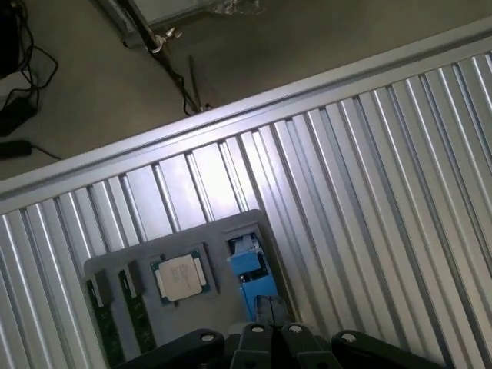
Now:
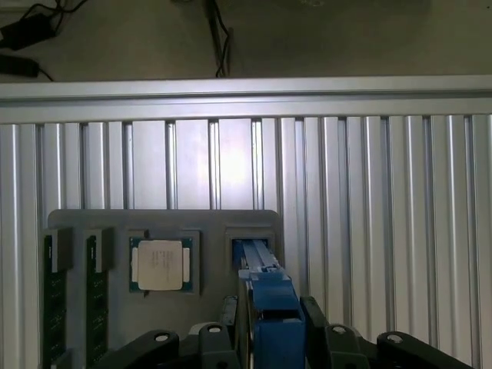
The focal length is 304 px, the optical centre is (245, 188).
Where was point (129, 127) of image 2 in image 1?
[125, 178]
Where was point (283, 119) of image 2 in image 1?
[242, 135]
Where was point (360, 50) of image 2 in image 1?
[312, 37]
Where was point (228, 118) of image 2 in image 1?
[199, 147]
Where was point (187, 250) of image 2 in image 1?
[197, 260]
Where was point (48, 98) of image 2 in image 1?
[56, 175]
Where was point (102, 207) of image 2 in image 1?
[122, 246]
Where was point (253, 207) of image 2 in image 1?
[240, 211]
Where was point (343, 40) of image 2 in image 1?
[294, 33]
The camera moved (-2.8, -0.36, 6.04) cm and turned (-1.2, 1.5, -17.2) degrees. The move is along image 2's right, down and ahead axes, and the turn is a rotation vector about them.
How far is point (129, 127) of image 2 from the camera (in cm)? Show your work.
Match in image 1: (125, 178)
Lens distortion: small
Corrected for the turn = (125, 178) rotated by (1.2, -1.5, 17.2) degrees = (125, 135)
Disparity in y = 135 - 127 = 8 px, too small to triangulate
Depth by eye ≈ 27.7 cm
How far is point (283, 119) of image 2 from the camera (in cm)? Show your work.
Match in image 1: (242, 135)
Lens distortion: small
Corrected for the turn = (242, 135) rotated by (1.2, -1.5, 17.2) degrees = (251, 129)
Disparity in x = 251 - 283 = -32 px
Pixels from centre = 251 - 245 = 6 px
Depth = (focal length * move right - pixels from centre * move ahead) / disparity = (304 * (-2.8) - 6 * 6.04) / (-32) = (-851.2 - 36.24) / (-32) = -887.44 / (-32) = 27.7 cm
